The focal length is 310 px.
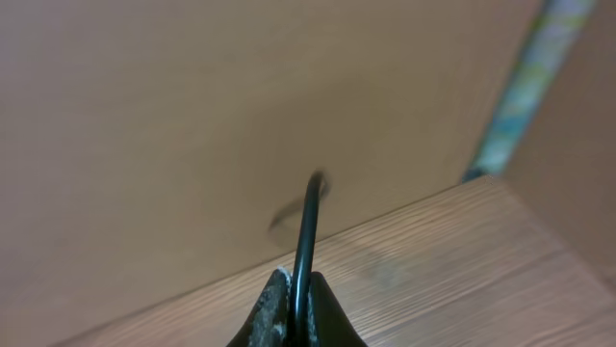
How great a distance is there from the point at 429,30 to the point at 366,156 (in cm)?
17.0

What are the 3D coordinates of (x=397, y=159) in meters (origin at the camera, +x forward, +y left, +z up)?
(0.456, -0.135, 0.018)

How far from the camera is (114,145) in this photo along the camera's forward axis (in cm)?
28.6

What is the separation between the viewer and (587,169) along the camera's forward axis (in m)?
0.409

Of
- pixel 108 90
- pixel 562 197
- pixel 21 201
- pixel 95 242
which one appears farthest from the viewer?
pixel 562 197

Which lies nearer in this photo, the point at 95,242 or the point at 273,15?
the point at 273,15

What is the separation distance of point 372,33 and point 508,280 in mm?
416

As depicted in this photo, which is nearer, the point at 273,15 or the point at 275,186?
the point at 273,15

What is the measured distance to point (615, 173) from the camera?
37.9cm

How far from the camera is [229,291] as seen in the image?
0.519m

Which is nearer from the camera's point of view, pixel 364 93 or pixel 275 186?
pixel 364 93

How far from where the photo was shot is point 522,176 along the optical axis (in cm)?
52.4

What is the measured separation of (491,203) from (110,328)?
0.676m

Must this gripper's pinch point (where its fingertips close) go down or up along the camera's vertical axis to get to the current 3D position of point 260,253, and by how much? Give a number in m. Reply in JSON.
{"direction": "down", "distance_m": 0.096}

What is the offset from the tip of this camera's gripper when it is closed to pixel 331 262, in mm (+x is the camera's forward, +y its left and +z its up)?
(429, -44, -117)

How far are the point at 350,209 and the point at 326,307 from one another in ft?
1.457

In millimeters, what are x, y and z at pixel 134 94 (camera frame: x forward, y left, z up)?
(261, 144, 65)

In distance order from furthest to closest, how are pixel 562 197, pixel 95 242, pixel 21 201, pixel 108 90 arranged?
pixel 562 197
pixel 95 242
pixel 21 201
pixel 108 90

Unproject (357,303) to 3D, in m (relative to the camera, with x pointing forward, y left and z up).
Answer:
(0.477, -0.080, -0.201)

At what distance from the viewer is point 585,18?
0.354 m

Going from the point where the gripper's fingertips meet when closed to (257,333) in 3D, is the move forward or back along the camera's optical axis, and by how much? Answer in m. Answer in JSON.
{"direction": "back", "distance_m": 0.035}

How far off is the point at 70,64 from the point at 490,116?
507 millimetres

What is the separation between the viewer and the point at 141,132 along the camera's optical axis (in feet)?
0.943

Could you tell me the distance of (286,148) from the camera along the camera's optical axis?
36.5 centimetres

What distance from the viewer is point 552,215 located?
1.602ft

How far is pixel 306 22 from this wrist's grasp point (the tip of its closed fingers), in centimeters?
23.9

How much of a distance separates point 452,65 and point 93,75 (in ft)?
1.187
